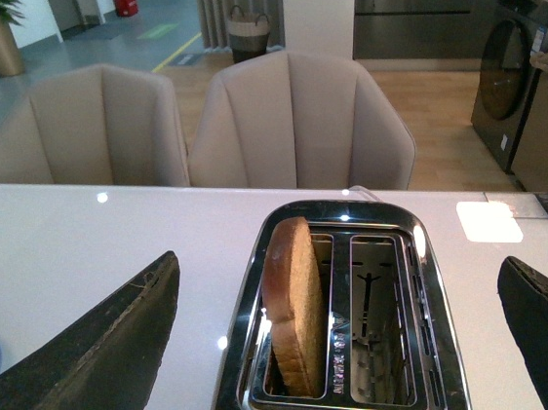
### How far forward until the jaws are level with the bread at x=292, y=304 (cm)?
Approximately 9.7 cm.

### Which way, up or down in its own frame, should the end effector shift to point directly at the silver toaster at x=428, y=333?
It's down in the gripper's frame.

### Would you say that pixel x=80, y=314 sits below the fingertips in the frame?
Yep.

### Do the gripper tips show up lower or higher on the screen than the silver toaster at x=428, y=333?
The gripper tips are higher in the frame.

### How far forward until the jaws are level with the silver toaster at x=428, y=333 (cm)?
Approximately 9.9 cm.

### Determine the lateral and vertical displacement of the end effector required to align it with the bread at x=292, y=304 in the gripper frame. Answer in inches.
The gripper should go 0.7 in to the left and 4.7 in down.

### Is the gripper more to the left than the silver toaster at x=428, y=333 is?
yep

